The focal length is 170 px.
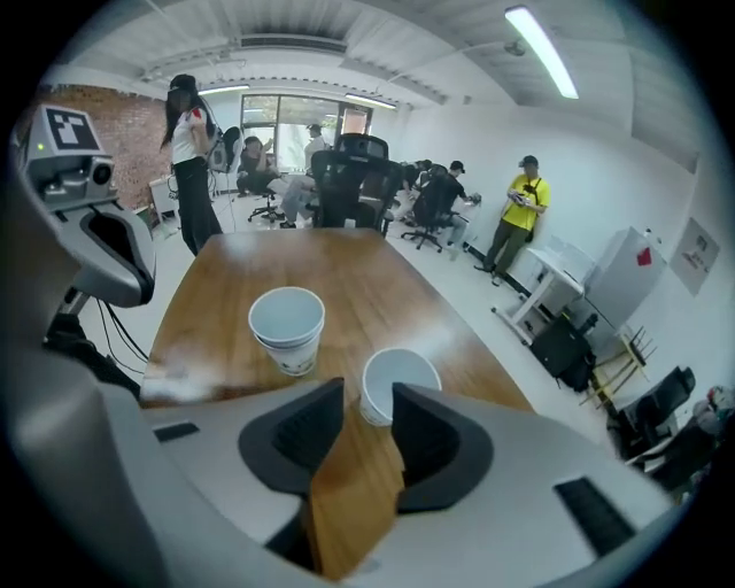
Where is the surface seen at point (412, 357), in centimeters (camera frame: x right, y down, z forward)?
(5.0, 7.1, 17.5)

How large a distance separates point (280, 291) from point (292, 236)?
1.316ft

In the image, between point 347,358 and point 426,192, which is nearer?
point 347,358

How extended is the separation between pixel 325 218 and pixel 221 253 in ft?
2.572

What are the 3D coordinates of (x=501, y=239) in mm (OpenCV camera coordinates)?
(1887, -721, 2000)

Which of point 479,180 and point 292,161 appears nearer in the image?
point 479,180

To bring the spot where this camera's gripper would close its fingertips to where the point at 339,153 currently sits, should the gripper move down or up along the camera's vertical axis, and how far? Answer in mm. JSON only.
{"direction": "up", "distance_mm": 754}

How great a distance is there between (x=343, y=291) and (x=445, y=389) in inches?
10.37

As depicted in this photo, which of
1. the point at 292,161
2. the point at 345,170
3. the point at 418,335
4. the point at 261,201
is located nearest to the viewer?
the point at 418,335

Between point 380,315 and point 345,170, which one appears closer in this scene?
point 380,315

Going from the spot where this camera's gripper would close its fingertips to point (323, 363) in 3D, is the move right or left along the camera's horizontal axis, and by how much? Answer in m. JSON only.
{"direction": "left", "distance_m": 0.054}

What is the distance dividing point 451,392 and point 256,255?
523 millimetres

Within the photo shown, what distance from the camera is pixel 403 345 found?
28.8 centimetres

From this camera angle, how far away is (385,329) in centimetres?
30.7

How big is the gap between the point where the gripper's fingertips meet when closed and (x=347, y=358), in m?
0.153

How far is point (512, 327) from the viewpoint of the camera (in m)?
1.499

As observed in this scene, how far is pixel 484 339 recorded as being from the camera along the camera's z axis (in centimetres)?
132.9

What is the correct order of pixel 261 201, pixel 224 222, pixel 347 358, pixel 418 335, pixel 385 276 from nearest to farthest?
pixel 347 358, pixel 418 335, pixel 385 276, pixel 224 222, pixel 261 201

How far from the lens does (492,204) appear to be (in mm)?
2274

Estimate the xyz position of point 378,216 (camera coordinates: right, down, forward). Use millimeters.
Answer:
(84, -487, 1076)

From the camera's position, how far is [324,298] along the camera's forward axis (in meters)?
0.340

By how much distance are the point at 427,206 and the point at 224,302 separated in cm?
242.2

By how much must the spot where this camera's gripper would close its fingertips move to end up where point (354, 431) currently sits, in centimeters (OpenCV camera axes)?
(-0.6, 11.5, 6.9)

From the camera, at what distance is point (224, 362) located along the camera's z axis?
200 millimetres

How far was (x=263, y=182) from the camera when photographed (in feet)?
6.594

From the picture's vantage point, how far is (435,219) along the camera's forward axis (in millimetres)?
2182

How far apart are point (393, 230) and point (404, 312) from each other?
2.762m
